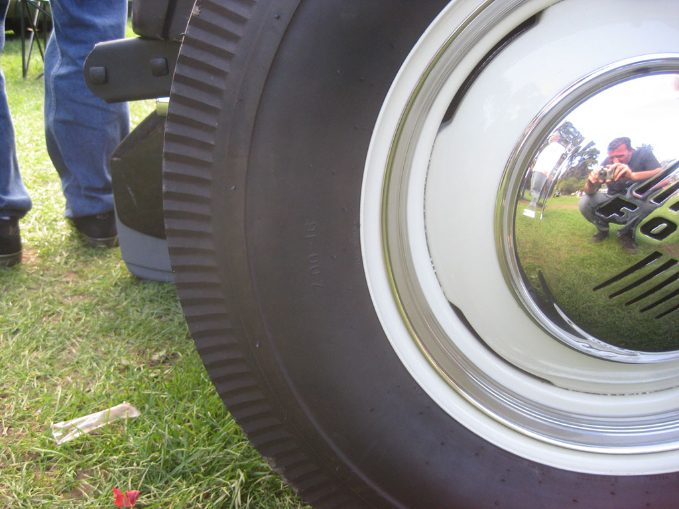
From where this photo was taken, how far away is the black shoe at [97, 229], in centimeters? -> 337 cm
What depth would a depth sensor at the camera report for the surface at [415, 381], in centimeters? -> 171 cm
Does the surface at [43, 282] or the surface at [351, 145] sit farther from the camera? -> the surface at [43, 282]
From the camera, how far is the surface at [555, 30], in centimeters? -> 168 cm
Can you estimate how far the surface at [43, 282] is from the black shoe at [97, 229], in centimeters? -> 38 cm
Calculate the distance from the surface at [555, 30] to the surface at [351, 145]. Give it in centimeters. -> 48 cm
